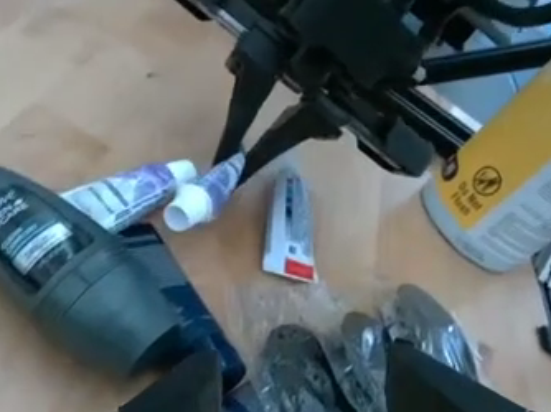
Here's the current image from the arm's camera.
Still short of the small white tube located at (117,200) after the jaws advance 0.3 m straight ahead? Write 1 for yes and 0 for no.
Answer: 0
From the wrist camera, does the small white tube located at (117,200) show up left or right of the gripper? Tell me briefly.
Answer: Hmm, left.
